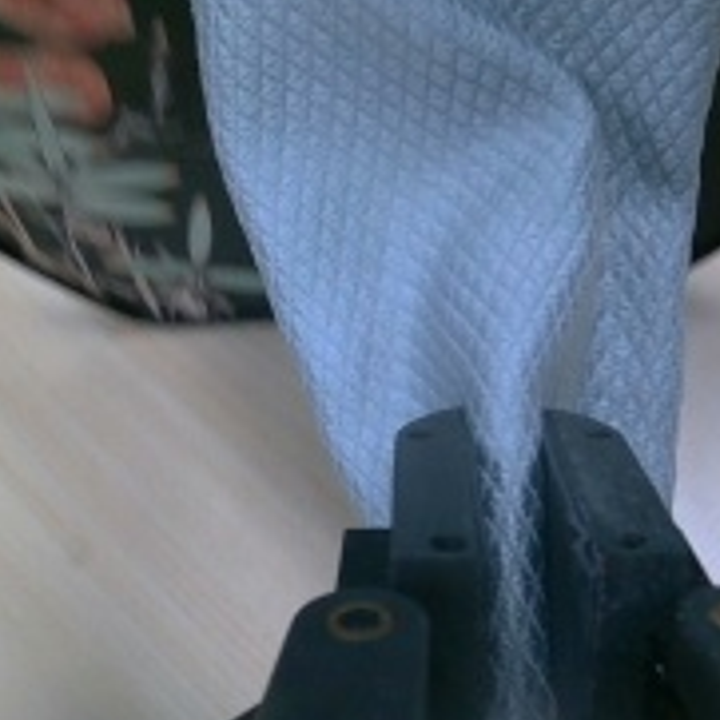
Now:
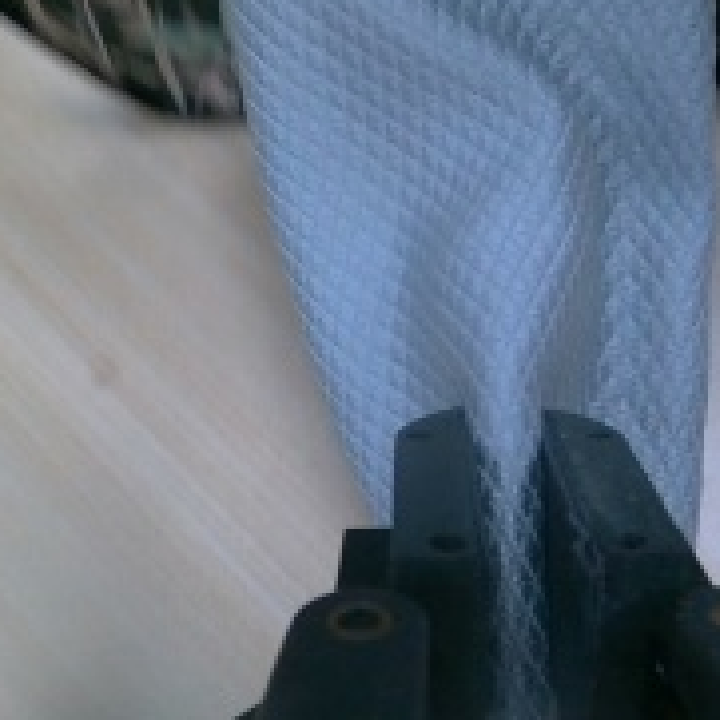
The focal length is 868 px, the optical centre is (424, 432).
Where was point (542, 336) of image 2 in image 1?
moved
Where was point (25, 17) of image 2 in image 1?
[18, 252]
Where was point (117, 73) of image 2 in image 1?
[100, 291]
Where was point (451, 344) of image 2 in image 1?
moved
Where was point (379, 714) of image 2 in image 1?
on the gripper
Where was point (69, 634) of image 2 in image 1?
out of view
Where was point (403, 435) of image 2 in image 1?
on the gripper
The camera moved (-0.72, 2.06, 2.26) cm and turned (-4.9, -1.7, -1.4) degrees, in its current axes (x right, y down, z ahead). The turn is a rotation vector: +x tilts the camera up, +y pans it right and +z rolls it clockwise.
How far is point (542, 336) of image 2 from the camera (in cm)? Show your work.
Same point in image 1: it moved, so can't triangulate
Depth by eye ≈ 9.6 cm
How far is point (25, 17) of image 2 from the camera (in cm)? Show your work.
Same point in image 1: (18, 252)
Lens distortion: small
Without the rotation = (18, 252) rotated by (4.9, 1.7, 1.4) degrees = (46, 166)
Parallax in y = 166 - 17 = 149 px
Pixels from centre = 166 - 432 = -266 px
Depth = (focal length * move down - pixels from centre * move ahead) / parallax = (868 * 2.06 - (-266) * 2.26) / 149 = (1788.08 - (-601.16)) / 149 = 2389.24 / 149 = 16.0 cm
